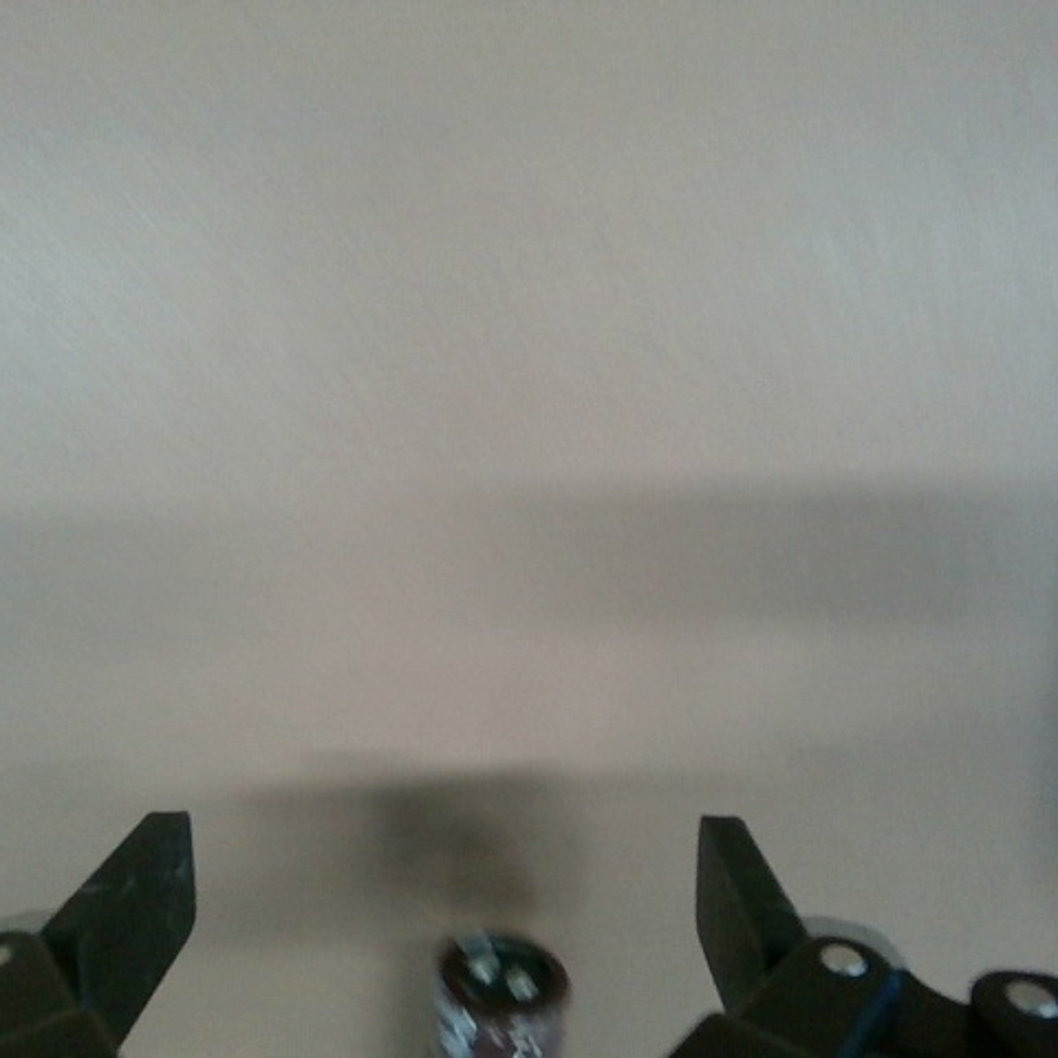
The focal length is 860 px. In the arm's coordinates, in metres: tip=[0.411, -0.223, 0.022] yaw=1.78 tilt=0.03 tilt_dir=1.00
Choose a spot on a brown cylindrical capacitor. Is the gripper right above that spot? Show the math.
Brown cylindrical capacitor: at (503, 990)
Going straight down, the gripper lands at: (450, 791)
Offset right in the image ≈ 0.011 m
Offset up in the image ≈ -0.038 m
Image right, in the arm's axes = (cos(yaw), sin(yaw)) = (cos(1.78), sin(1.78)) = (-0.208, 0.978)
Image up, in the arm's axes = (-sin(yaw), cos(yaw)) = (-0.978, -0.208)
Move = offset right · image right + offset up · image up = 0.011 · (-0.208, 0.978) + (-0.038) · (-0.978, -0.208) = (0.035, 0.019) m
Goal = tip + move = (0.411, -0.223) + (0.035, 0.019) = (0.446, -0.204) m
Distance to move = √(0.035² + 0.019²) = 0.040 m
Lined up (within 0.02 m)? 0.040 ≥ 0.02, so no
